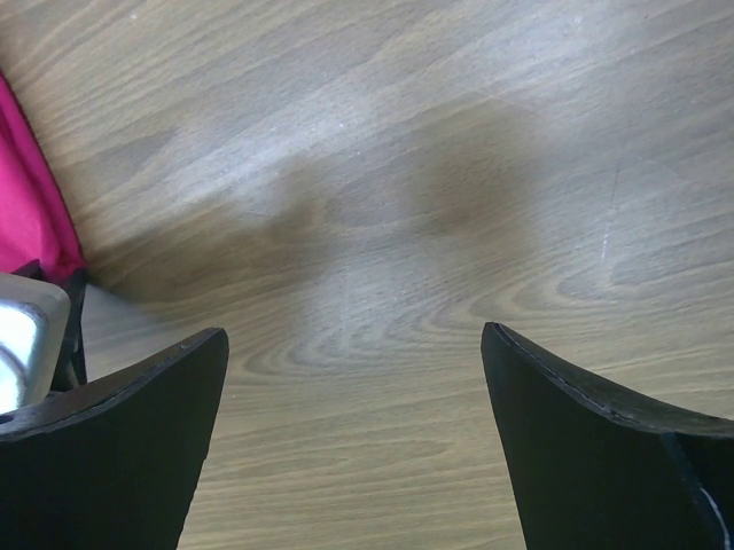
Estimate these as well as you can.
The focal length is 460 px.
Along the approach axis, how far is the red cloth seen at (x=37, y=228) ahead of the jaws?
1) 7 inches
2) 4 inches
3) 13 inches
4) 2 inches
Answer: 2)
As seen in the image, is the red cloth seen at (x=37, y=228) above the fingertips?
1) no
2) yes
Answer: 2)
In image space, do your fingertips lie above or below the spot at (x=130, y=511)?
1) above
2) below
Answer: 1)
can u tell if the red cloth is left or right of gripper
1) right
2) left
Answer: 2)
